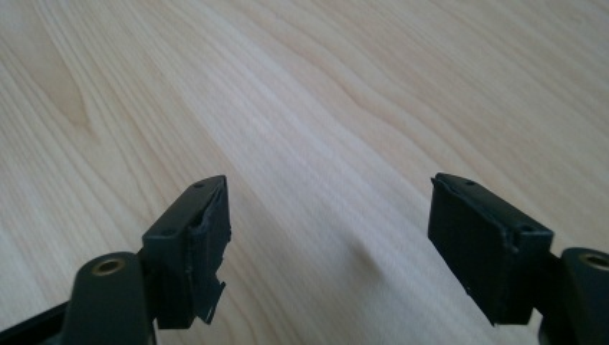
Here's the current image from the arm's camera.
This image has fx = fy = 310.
Q1. Depth comparison between point (279,130) and point (493,203): which is farther? Answer in a sentence.
A1. Measured from the camera, the farther of point (279,130) and point (493,203) is point (279,130).

Q2. I want to know how far point (262,176) is from the camera. Answer in a sentence.
A2. The distance between the lens and point (262,176) is 13.2 cm.

Q3. point (362,46) further than 10 cm from cam
Write 1 for yes and 0 for no.
A3. 1

Q4. How much distance separates the camera from point (134,99)? Answer in a sentence.
A4. Judging by eye, point (134,99) is 13.8 cm from the camera.

